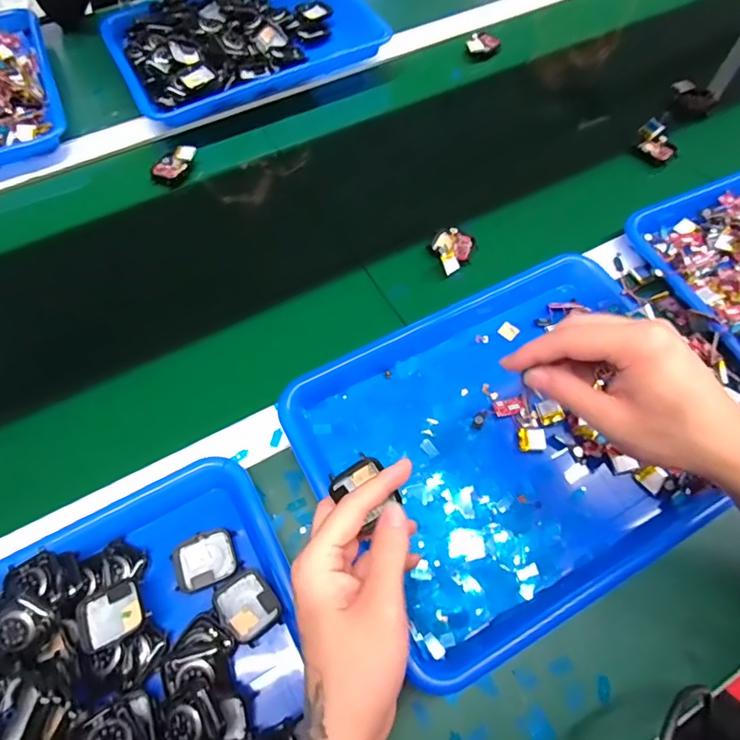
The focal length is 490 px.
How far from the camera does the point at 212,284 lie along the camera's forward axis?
102.0cm

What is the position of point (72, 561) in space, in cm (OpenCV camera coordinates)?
(-21.1, 13.6, 34.2)

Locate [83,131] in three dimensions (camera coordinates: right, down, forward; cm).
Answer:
(-35.1, -29.1, 59.1)

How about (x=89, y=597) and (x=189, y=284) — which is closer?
(x=89, y=597)

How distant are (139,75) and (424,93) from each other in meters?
0.360

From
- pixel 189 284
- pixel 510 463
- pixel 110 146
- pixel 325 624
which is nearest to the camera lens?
pixel 325 624

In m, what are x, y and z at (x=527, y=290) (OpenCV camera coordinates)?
(0.155, -0.078, 0.480)

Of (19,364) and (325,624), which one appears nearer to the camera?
(325,624)

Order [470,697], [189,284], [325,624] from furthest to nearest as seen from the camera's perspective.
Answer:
[189,284] → [470,697] → [325,624]

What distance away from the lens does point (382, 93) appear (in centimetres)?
64.8

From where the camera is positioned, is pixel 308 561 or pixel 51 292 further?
pixel 51 292

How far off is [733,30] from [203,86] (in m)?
1.151

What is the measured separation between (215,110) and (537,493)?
0.564m

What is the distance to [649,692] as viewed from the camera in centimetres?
33.0

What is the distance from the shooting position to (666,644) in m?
0.362

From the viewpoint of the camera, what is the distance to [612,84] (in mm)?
1201

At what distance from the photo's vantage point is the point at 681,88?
1.990 ft

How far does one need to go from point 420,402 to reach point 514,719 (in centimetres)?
23.3

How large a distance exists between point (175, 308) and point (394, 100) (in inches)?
23.30

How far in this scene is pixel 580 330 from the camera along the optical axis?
0.288 metres

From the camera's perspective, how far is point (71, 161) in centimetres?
57.8

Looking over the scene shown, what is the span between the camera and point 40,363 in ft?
2.611

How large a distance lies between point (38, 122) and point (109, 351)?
0.435 m
